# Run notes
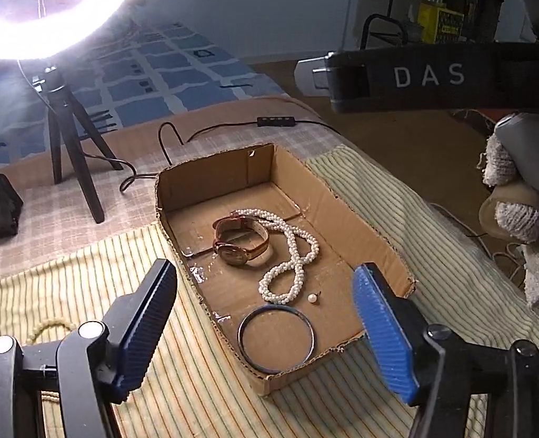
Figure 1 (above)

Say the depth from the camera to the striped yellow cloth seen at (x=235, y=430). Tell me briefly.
I'd say 22.8 centimeters.

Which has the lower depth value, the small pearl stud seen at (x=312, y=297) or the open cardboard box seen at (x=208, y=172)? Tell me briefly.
It looks like the small pearl stud is nearer.

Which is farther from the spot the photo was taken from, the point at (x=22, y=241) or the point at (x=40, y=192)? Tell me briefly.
The point at (x=40, y=192) is further.

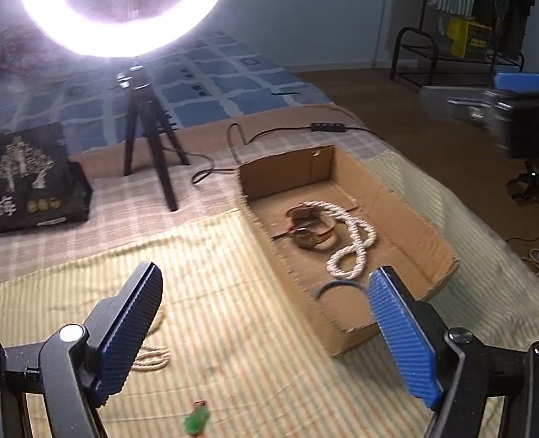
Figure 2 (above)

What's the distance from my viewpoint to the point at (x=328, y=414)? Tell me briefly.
25.8 centimeters.

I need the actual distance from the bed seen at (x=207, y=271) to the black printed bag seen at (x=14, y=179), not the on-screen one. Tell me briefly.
roughly 30.0 centimeters

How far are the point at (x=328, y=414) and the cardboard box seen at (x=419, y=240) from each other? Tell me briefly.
That's roughly 22.8 centimeters.

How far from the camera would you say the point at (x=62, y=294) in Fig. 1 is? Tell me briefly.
29.4 centimeters or so.

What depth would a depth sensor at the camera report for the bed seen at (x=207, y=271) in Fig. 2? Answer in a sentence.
The bed seen at (x=207, y=271) in Fig. 2 sits about 37.2 centimeters away.

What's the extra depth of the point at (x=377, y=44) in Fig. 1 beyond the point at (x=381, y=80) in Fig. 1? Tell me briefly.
About 193.6 centimeters further away.

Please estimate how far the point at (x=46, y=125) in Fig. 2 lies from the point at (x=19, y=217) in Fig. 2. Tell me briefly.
The distance is about 14.4 centimeters.

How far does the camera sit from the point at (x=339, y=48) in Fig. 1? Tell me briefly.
Looks like 197.5 centimeters.

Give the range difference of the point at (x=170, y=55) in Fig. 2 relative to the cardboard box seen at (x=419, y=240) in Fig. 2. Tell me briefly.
The gap is 68.4 centimeters.

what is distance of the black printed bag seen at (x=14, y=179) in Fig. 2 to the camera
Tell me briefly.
34.3 centimeters from the camera.

